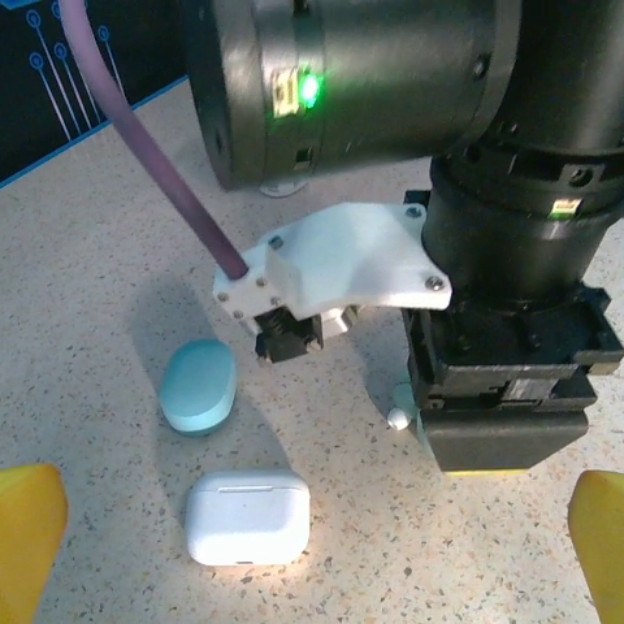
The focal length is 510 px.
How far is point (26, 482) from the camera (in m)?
0.081
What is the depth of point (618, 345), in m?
0.155
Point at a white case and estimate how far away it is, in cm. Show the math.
Position in the image: (247, 516)
Opposite edges: (185, 517), (310, 517)
Size in the image = 310 - 185 = 125 px
Physical size ≈ 5.9 cm
Depth = focal length * physical size / size in the image = 510 * 5.9 / 125 = 24.1 cm
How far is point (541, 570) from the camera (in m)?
0.226
